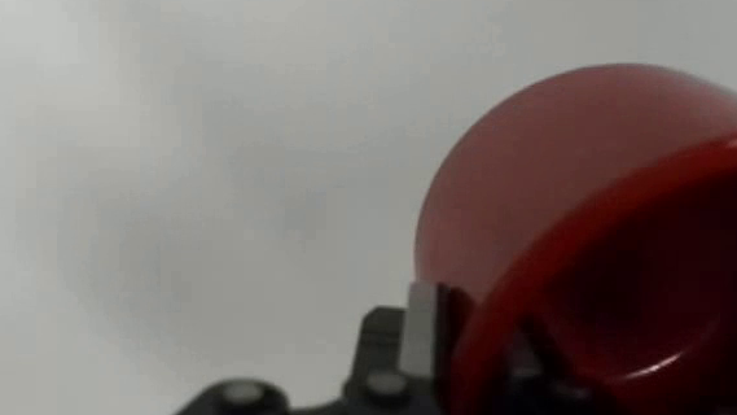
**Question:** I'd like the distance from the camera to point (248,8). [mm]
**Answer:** It's about 406 millimetres away.

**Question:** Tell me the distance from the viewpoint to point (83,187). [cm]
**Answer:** Maybe 44.4 centimetres.

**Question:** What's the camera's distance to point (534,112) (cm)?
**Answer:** It's roughly 18.3 centimetres from the lens.

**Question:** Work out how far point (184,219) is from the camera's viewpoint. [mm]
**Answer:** 459 millimetres or so.

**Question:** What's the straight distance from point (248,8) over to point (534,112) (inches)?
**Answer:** Close to 9.7 inches.

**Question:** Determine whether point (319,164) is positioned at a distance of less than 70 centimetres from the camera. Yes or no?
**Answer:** yes

